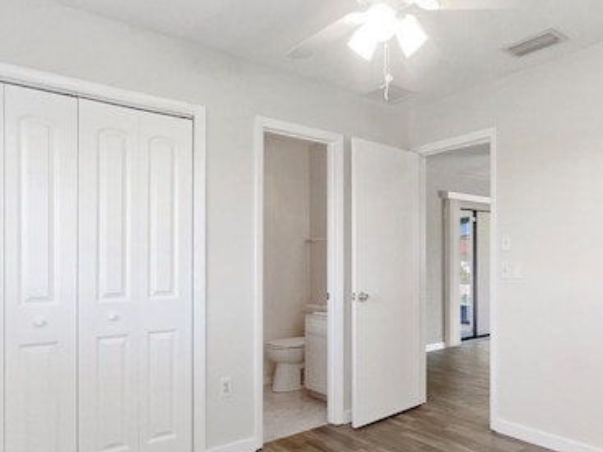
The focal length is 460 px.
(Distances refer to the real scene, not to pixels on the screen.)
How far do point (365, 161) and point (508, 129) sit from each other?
1038mm

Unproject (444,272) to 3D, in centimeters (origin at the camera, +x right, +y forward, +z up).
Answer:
(205, 619, -66)

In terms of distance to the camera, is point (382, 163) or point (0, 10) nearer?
point (0, 10)

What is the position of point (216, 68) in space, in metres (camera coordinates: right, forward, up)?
(-0.48, 3.07, 0.93)

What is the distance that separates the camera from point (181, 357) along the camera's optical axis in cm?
276

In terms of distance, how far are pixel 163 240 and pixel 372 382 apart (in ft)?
5.75

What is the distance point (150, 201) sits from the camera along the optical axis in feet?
9.10

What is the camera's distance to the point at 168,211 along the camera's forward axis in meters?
2.81

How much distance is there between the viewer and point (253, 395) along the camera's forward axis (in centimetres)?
292

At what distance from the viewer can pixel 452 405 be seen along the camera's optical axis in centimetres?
358

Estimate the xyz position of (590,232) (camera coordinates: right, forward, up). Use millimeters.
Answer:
(1768, 2537, -34)

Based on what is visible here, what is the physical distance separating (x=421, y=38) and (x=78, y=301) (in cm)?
208

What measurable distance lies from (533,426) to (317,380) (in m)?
1.92

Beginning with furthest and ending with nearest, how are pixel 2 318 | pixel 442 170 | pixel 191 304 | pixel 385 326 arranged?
1. pixel 442 170
2. pixel 385 326
3. pixel 191 304
4. pixel 2 318

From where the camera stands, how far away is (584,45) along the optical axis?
2646 millimetres

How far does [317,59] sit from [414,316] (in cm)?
204

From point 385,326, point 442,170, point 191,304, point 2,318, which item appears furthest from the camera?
point 442,170

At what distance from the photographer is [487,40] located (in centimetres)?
268

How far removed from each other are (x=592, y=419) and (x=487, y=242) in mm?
4820

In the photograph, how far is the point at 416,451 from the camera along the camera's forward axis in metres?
2.71

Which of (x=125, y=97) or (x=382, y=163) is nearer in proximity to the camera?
(x=125, y=97)

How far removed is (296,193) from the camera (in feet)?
17.5

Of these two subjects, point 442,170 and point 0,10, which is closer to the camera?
point 0,10
